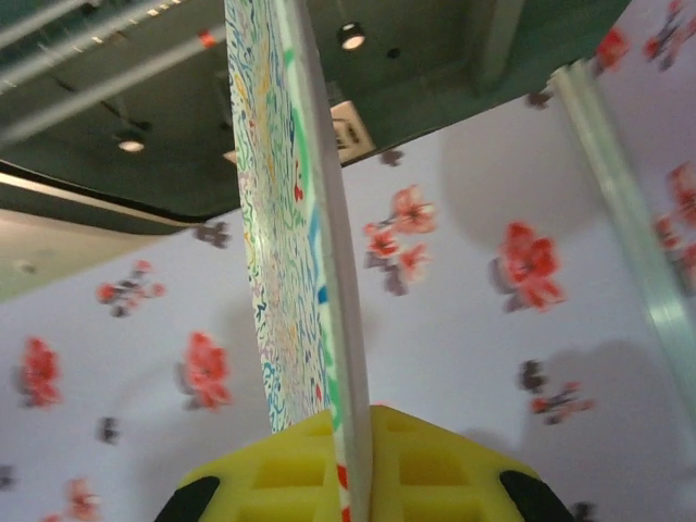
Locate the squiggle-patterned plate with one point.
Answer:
(288, 218)

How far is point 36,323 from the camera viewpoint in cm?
68.8

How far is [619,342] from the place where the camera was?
20.16 inches

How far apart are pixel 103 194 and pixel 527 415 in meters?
2.683

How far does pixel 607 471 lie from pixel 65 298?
815 millimetres

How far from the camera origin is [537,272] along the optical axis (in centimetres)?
53.8

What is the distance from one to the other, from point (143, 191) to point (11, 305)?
2542 mm

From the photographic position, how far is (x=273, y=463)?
0.070 meters

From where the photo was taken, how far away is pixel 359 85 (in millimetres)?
2682

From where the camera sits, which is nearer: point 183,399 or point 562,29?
point 183,399

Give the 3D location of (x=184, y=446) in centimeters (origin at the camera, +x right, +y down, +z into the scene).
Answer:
(-24.6, 27.3, 62.2)

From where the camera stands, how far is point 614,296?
20.33 inches

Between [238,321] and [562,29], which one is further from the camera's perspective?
[562,29]

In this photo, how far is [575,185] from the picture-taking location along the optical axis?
0.534 metres

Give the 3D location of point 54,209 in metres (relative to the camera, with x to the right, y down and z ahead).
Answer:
(-1.856, -0.329, 2.627)

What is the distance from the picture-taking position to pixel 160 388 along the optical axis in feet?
2.087

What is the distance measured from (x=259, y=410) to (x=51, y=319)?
38.4 centimetres

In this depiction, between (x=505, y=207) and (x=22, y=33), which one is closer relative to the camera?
(x=505, y=207)
